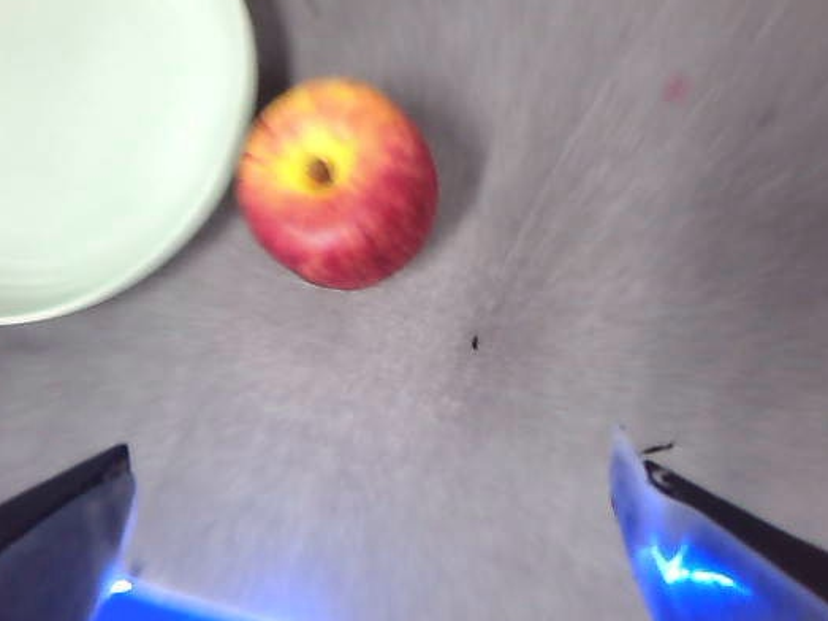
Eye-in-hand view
Query: What's the image-vertical offset of the apple at (338, 182) from the gripper's line in the wrist camera? In cm, please. Number only. Count up as positive.
Result: 3.1
Query: Camera-to-plate at (35, 125) range? In cm, please. Number only.
Result: 31.2
Query: Looking at the image, is the apple at (338, 182) situated on the gripper's left or right?
Result: left
Query: How far must I push the gripper forward so the fingertips line up with the apple at (338, 182)? In cm, please. Number only.
Result: 12.4
